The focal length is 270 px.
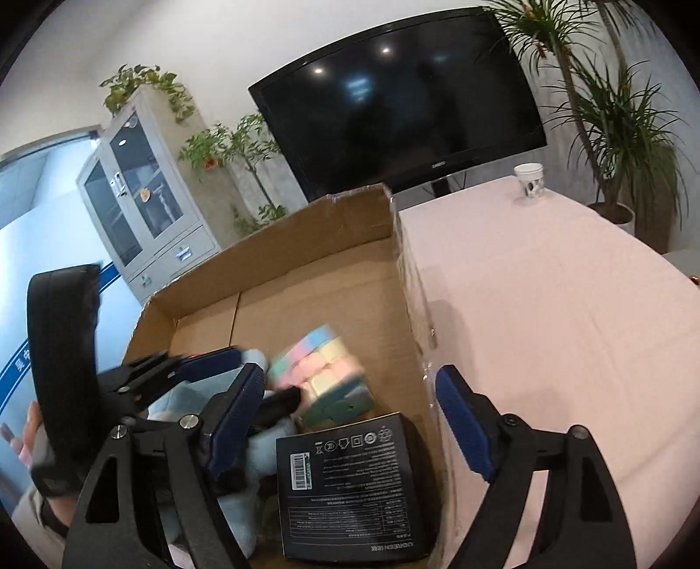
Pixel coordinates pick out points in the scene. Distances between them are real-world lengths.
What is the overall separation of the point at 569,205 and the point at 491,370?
417 millimetres

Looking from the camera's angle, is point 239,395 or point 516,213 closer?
point 239,395

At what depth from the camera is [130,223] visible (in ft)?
3.319

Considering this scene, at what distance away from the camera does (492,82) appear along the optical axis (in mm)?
753

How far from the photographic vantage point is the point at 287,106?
34.64 inches

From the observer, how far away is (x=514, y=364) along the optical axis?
208mm

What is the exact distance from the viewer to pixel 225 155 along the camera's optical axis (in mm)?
1110

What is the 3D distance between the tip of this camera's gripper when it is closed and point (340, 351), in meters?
0.065

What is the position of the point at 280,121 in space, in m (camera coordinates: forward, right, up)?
(0.916, -0.265, 0.655)

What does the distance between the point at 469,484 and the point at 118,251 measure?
170.0cm

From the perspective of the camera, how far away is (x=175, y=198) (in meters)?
0.946

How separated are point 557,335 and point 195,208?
1196mm

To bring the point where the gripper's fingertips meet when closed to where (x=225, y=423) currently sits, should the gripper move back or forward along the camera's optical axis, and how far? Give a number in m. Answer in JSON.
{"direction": "back", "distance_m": 0.053}

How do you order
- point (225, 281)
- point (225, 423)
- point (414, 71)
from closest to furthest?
point (225, 423) → point (225, 281) → point (414, 71)

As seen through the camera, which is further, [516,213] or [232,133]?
[232,133]

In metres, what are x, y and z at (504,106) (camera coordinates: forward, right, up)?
(0.800, 0.662, 0.751)

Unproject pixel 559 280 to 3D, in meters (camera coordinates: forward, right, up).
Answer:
(0.258, 0.265, 0.005)

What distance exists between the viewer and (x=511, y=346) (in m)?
0.227

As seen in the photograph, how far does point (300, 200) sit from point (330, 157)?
0.368 metres

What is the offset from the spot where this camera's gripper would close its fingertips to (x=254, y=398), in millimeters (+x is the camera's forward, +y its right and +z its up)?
(-24, -41, -13)

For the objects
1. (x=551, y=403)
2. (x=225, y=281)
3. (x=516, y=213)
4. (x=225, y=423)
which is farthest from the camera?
(x=516, y=213)

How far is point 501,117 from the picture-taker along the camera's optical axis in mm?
830

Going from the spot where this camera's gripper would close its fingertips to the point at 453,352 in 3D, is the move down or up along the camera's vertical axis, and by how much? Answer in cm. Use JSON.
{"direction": "down", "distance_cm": 3.4}

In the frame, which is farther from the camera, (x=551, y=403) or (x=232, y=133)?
(x=232, y=133)

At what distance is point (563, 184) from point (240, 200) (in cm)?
169.7

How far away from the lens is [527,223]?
397mm

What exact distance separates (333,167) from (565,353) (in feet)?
3.380
